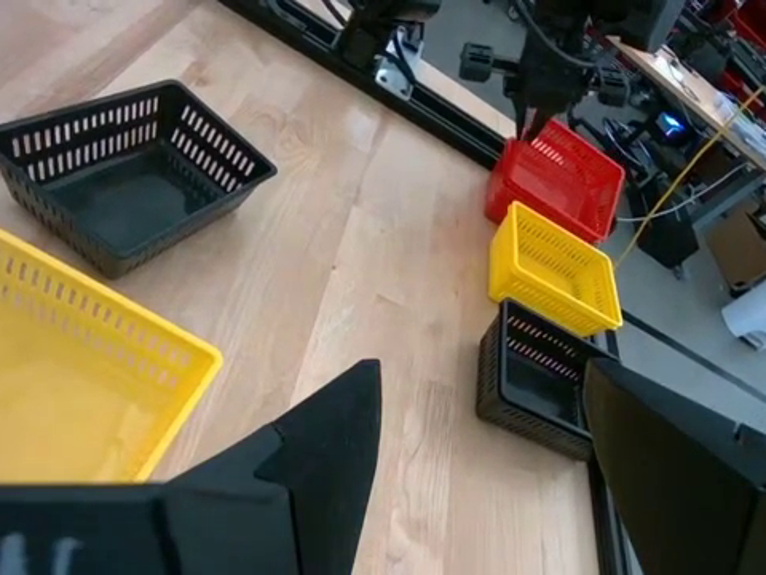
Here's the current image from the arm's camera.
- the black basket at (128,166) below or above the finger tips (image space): above
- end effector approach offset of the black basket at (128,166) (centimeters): 31.1
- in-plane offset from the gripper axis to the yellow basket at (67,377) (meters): 0.224 to the left, then 0.097 down
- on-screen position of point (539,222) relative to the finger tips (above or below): above
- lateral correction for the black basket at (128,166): left
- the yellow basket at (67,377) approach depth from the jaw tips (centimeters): 16.4
